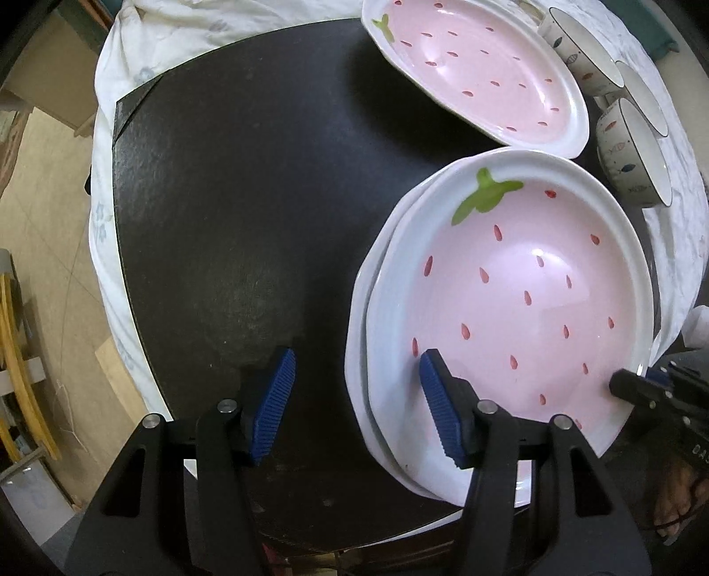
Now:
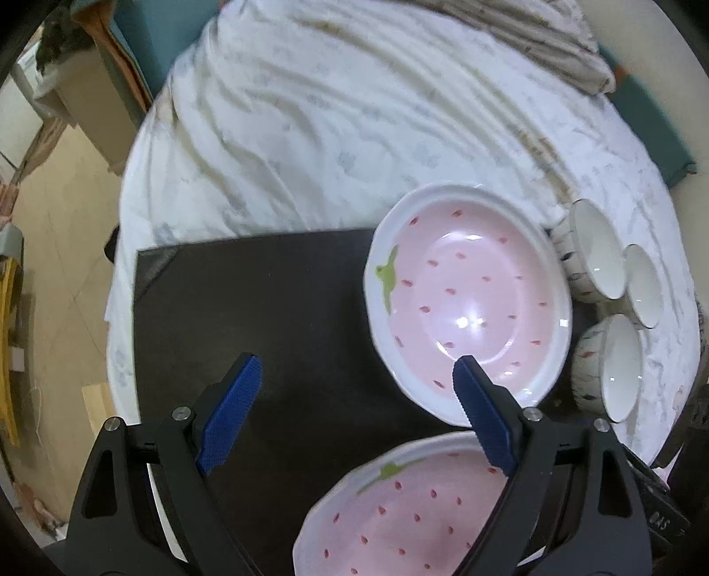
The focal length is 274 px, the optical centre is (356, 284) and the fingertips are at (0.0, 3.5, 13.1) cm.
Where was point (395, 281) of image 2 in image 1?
[394, 38]
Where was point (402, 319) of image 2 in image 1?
[409, 62]
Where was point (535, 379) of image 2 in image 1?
[569, 134]
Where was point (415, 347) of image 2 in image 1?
[432, 83]
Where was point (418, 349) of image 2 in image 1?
[436, 86]
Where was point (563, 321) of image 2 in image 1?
[576, 95]
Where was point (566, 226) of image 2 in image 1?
[548, 21]
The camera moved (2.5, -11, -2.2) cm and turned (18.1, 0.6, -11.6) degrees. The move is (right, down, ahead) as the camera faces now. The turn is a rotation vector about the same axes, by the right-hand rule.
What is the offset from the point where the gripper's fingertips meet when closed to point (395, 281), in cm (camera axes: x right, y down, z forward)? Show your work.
Same point in image 1: (394, 38)
Lens distortion: too large to triangulate
Estimated depth ≈ 19.7 cm
Right of the camera = (x - centre x) * depth / focal length = (395 - 356) * 19.7 / 274 = 2.8 cm
Down from the camera = (y - centre y) * depth / focal length = (281 - 284) * 19.7 / 274 = -0.2 cm
Offset = (right, down, depth) - fingertips = (2.8, -0.2, 19.7) - (0.0, 3.5, 13.1) = (2.8, -3.7, 6.6) cm
Would the fingertips close on that exact spot? no
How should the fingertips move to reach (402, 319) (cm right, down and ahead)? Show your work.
Same point in image 1: (409, 62)
Lens distortion: too large to triangulate
Estimated depth ≈ 19.2 cm
Right of the camera = (x - centre x) * depth / focal length = (402 - 356) * 19.2 / 274 = 3.2 cm
Down from the camera = (y - centre y) * depth / focal length = (319 - 284) * 19.2 / 274 = 2.5 cm
Offset = (right, down, depth) - fingertips = (3.2, 2.5, 19.2) - (0.0, 3.5, 13.1) = (3.2, -1.0, 6.1) cm
Would the fingertips close on that exact spot? no
